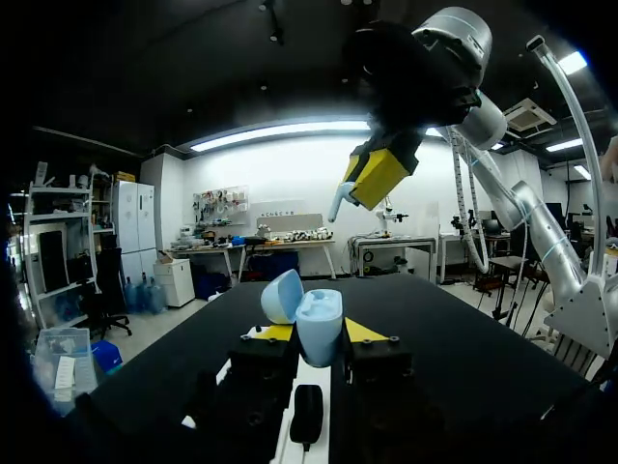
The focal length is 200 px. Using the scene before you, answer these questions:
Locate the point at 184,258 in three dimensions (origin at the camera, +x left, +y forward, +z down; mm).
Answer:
(2337, 2866, 255)

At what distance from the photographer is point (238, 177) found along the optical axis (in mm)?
3163

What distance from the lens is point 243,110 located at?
2.650 meters

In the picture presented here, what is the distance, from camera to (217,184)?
317.2cm

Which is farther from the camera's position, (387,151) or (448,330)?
(448,330)

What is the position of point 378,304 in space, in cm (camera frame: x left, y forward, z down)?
(-13.8, 48.5, 15.5)

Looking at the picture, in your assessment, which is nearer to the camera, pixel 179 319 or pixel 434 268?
pixel 179 319

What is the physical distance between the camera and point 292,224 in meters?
3.138

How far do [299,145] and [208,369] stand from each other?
3.434 metres

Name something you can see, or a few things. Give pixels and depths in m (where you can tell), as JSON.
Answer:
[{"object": "case", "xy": [320, 327], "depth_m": 0.085}, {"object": "small pale earbud", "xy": [338, 197]}]

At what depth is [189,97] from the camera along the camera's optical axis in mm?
2145

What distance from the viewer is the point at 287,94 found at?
2.531m

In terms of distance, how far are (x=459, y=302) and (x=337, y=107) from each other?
3252 millimetres

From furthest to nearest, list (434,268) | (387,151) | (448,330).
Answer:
(434,268)
(448,330)
(387,151)

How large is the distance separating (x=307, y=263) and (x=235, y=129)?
2543 millimetres

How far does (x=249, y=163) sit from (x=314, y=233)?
66.41 inches

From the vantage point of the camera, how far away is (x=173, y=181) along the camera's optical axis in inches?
113.56

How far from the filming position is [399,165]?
0.118 m
